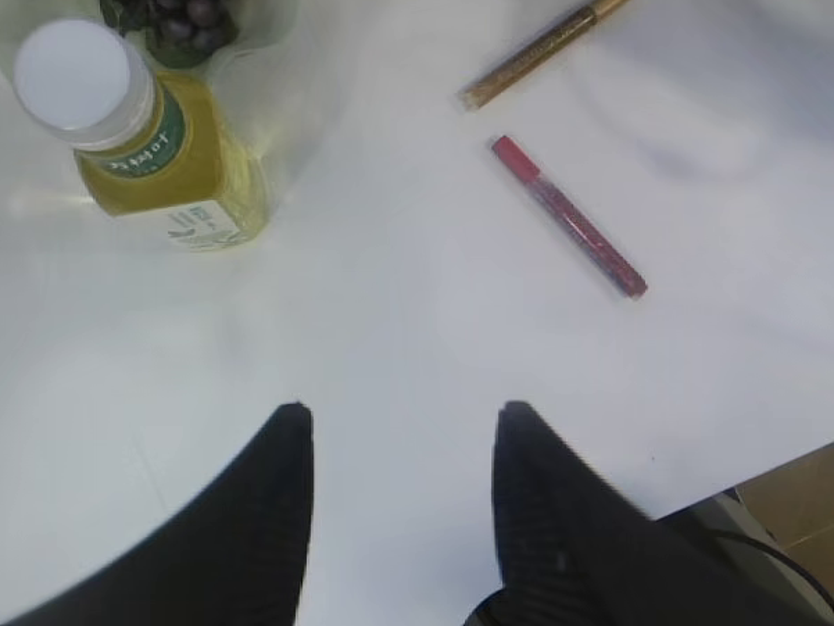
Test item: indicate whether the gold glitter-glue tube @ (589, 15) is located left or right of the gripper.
right

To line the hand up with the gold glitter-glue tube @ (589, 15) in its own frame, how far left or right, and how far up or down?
120 millimetres to the right / 67 millimetres up

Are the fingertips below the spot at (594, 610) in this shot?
no

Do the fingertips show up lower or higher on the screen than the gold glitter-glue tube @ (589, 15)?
lower

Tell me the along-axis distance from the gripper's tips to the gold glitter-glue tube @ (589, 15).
361 millimetres

